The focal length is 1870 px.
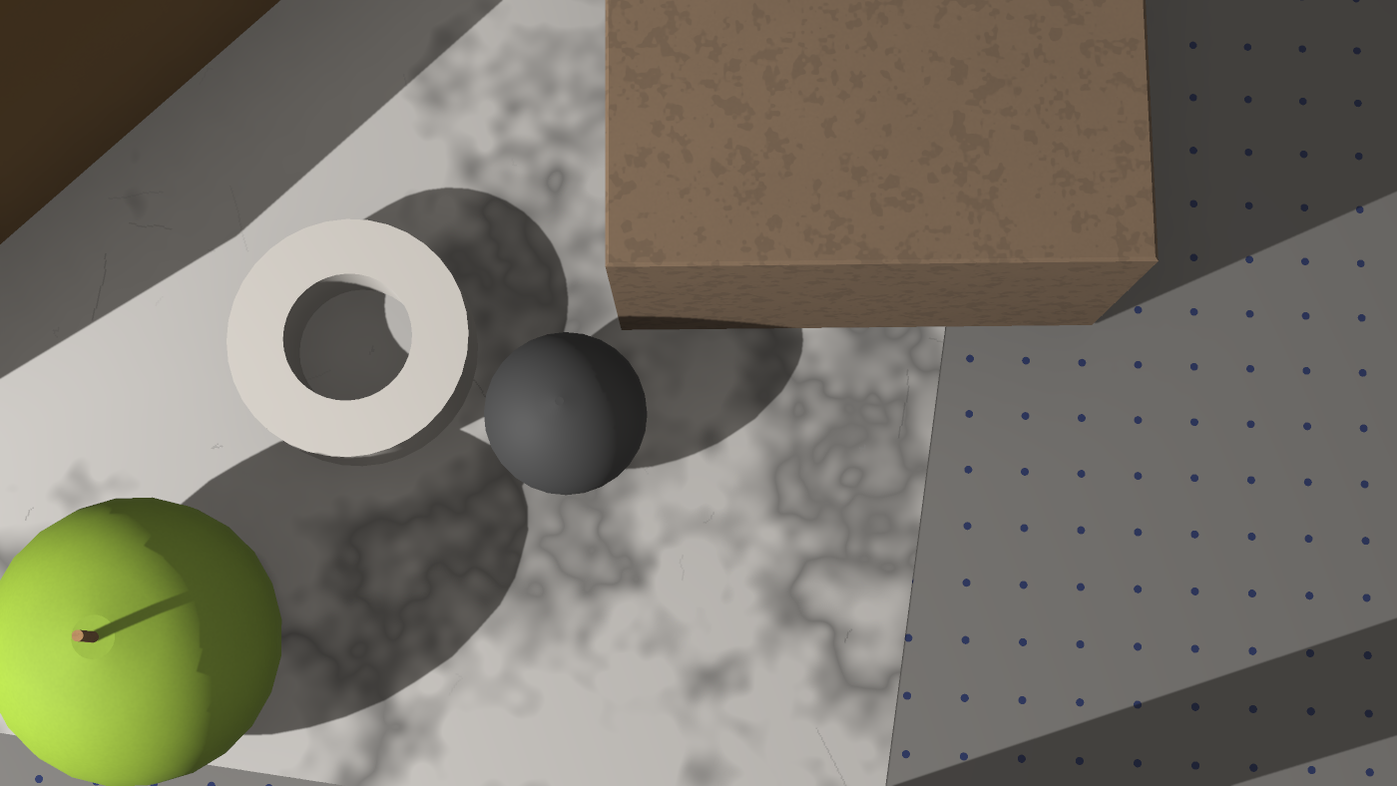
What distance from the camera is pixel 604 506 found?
1.557 feet

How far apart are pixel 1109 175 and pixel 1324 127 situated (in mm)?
110

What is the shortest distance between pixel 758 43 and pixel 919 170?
0.150 ft

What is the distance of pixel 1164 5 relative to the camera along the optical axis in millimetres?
495

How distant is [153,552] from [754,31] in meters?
0.18

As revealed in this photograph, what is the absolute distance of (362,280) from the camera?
473 millimetres

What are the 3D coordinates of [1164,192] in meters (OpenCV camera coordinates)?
(0.121, -0.052, 0.487)

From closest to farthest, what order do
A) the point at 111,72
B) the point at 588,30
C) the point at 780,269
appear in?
the point at 780,269, the point at 111,72, the point at 588,30

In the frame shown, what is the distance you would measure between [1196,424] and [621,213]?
6.53 inches

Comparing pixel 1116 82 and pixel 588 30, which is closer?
pixel 1116 82

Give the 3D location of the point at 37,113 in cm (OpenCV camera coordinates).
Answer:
(-15.8, -6.7, 44.8)

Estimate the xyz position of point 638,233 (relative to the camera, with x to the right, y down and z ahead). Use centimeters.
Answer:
(-1.3, -3.5, 41.0)

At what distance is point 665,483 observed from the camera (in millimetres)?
476

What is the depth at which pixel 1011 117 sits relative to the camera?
1.356ft

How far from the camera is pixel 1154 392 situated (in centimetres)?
47.9

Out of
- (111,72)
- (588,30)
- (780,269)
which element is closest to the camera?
(780,269)

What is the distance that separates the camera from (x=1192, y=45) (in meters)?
0.49

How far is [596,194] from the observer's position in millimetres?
488

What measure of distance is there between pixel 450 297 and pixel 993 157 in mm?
140

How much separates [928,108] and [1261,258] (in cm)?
12.1

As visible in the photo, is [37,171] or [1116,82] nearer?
[1116,82]

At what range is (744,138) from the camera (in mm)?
413

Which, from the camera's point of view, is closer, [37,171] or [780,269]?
[780,269]
